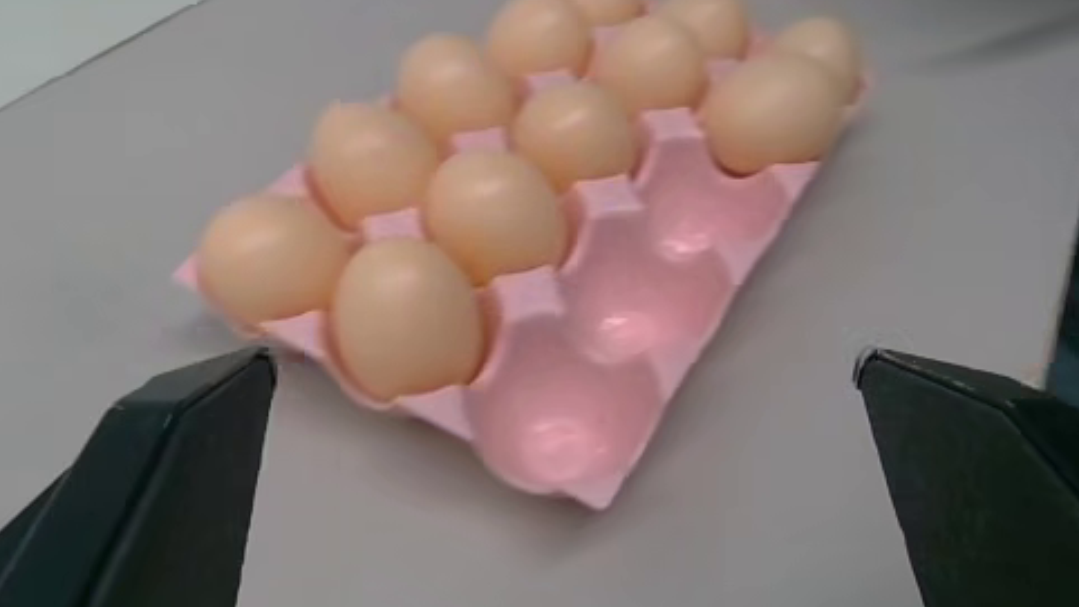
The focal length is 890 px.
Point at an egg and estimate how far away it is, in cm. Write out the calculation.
Pixel: (406, 316)
Opposite edges: (388, 241), (422, 392)
Apparent span = √((422 − 388)² + (392 − 241)²) = 155 px
Real span ≈ 3.9 cm
Distance = focal length × real span / apparent span = 890 × 3.9 / 155 = 22.4 cm
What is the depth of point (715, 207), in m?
0.283
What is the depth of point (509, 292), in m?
0.230
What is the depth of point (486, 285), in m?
0.237
